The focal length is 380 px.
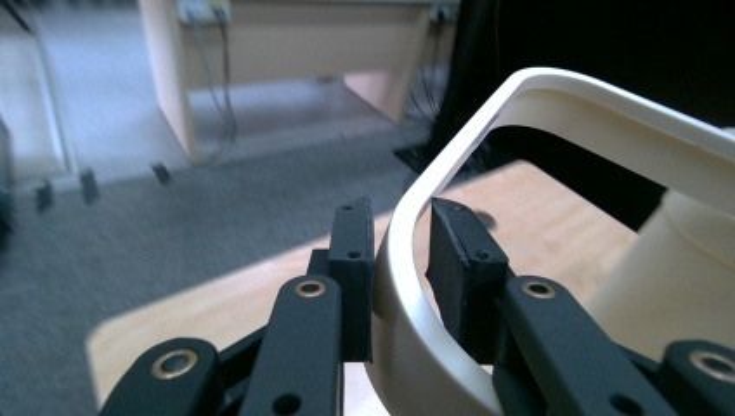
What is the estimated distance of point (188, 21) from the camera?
1285mm

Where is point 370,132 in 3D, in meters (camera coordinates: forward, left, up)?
(2.149, -0.014, 0.431)

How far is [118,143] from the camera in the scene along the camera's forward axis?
1692mm

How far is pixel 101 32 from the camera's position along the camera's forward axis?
8.403 feet

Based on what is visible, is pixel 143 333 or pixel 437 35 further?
pixel 437 35

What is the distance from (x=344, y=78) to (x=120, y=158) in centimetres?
150.9

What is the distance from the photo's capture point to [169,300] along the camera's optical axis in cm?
42.6

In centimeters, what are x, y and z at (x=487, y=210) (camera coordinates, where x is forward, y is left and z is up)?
(65.5, -21.0, -0.4)

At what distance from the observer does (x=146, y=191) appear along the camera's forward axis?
1.491 meters

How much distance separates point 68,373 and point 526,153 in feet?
5.874

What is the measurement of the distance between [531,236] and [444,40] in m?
1.750

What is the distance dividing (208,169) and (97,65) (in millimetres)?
1238

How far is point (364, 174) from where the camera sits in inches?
71.80

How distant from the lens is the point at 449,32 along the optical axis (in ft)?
6.702

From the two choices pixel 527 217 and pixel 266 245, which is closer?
pixel 527 217

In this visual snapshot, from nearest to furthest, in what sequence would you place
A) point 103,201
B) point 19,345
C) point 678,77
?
1. point 19,345
2. point 678,77
3. point 103,201

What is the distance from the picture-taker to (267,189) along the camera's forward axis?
1.621 meters
